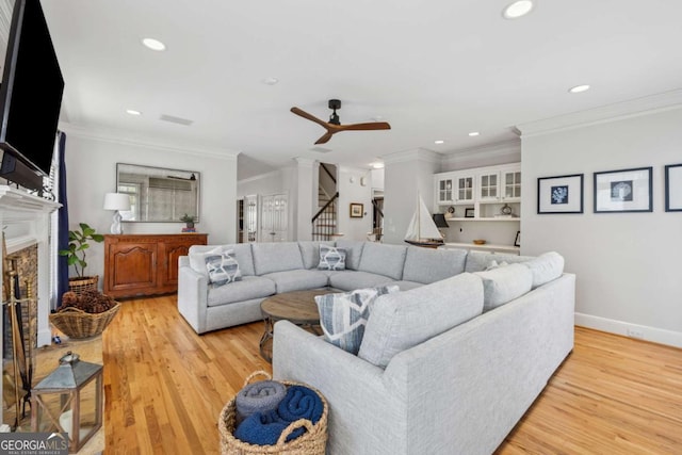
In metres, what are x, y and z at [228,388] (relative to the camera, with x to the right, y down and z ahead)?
(-0.78, 1.12, 2.12)

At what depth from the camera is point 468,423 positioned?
130 cm

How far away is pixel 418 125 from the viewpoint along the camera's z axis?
400 centimetres

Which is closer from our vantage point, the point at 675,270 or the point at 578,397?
the point at 578,397

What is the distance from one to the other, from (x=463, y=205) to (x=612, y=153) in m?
2.15

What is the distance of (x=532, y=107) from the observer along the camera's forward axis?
11.0ft

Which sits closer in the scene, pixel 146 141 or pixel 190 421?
pixel 190 421

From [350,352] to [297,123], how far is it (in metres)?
3.27

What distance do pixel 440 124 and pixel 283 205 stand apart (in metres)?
4.29

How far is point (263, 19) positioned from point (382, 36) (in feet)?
2.59

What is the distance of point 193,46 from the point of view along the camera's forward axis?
2.24 metres

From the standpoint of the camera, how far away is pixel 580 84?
9.16 feet

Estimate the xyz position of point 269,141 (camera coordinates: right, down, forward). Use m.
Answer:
(-1.14, -1.37, 4.85)

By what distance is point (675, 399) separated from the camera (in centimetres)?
208

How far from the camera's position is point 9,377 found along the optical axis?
1.57 meters

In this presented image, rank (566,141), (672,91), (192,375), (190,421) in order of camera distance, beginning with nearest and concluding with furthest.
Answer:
(190,421), (192,375), (672,91), (566,141)

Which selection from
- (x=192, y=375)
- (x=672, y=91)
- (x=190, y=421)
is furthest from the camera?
(x=672, y=91)

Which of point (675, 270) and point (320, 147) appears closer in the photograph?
point (675, 270)

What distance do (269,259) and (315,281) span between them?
0.70 metres

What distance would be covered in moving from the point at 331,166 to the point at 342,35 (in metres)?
6.20

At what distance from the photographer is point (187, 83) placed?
283cm

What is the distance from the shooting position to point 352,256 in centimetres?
447

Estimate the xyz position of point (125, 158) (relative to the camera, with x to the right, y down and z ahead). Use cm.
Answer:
(-324, -104, 459)
